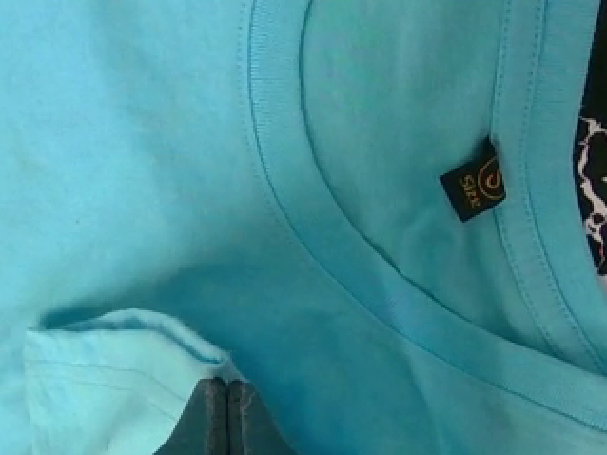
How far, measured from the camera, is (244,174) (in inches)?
9.55

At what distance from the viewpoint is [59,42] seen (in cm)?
24.8

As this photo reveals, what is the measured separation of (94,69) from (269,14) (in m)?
0.063

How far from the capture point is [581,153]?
0.218m

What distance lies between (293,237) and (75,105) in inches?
3.43

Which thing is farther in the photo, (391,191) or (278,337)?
(278,337)

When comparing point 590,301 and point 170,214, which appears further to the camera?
point 170,214

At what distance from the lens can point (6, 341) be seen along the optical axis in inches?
11.36

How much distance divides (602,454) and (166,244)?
155mm

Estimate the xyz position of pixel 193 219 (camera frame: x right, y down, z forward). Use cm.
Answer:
(-3.8, -0.2, 25.2)

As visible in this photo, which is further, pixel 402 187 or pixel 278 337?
pixel 278 337

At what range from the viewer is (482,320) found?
0.234 m

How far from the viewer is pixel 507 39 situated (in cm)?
20.4

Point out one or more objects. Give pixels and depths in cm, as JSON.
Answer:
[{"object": "collar", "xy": [381, 282], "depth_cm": 24.0}]

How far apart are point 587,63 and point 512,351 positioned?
85mm

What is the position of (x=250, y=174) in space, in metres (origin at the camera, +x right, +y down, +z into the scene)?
(-0.018, -0.017, 0.242)

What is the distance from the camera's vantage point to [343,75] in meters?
0.228

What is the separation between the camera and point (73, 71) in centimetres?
24.9
